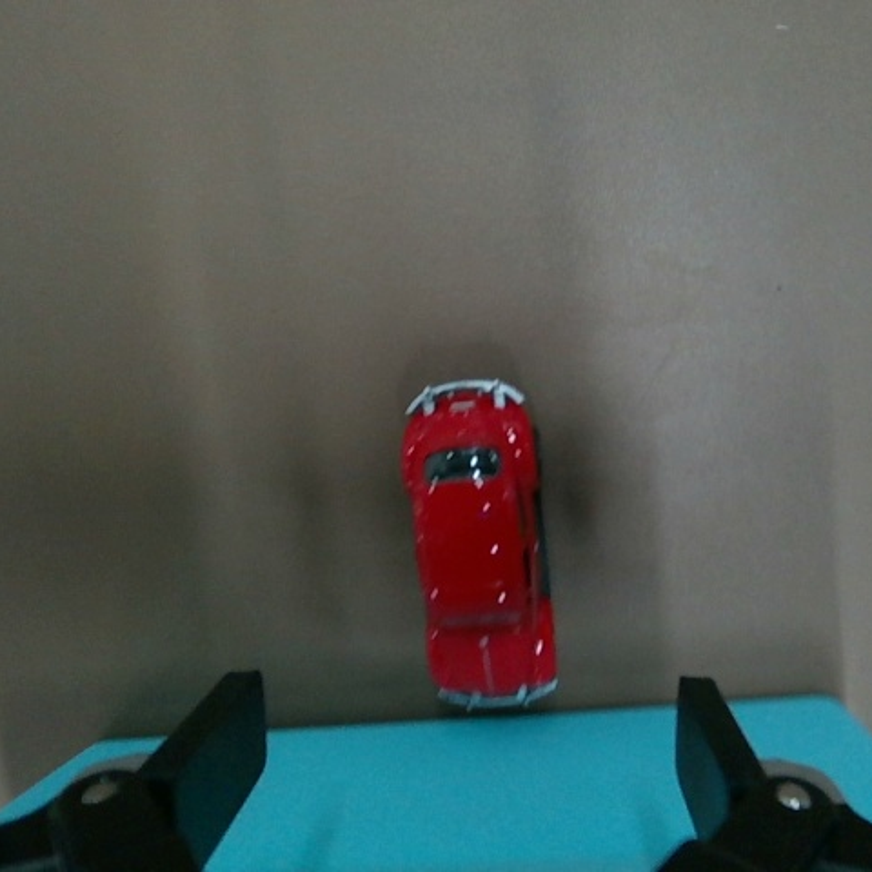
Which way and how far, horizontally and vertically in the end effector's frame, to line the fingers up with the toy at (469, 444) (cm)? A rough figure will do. 1 centimetre left, 5 centimetres up
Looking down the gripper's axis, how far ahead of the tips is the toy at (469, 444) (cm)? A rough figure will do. 7 centimetres
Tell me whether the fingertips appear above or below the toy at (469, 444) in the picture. below
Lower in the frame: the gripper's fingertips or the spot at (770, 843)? the spot at (770, 843)
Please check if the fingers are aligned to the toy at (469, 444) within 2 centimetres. no
